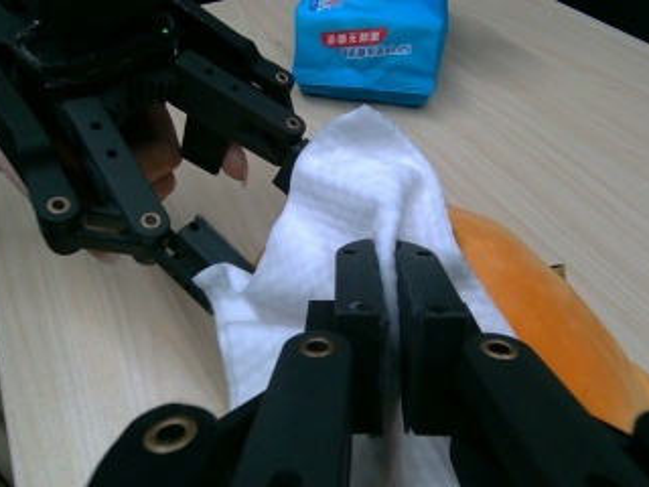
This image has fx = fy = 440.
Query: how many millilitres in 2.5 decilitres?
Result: 2.5 decilitres is 250 millilitres.
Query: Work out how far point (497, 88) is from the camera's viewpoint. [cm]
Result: 38 cm
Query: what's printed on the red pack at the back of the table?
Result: The pack is blue, not red, with a red label carrying white Chinese characters.
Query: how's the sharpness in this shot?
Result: a bit soft and low-res
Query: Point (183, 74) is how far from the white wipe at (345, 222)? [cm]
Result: 8 cm
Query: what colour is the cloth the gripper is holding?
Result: The cloth is white.
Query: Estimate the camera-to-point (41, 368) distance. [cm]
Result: 21 cm
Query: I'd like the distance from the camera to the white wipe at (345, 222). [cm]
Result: 13 cm
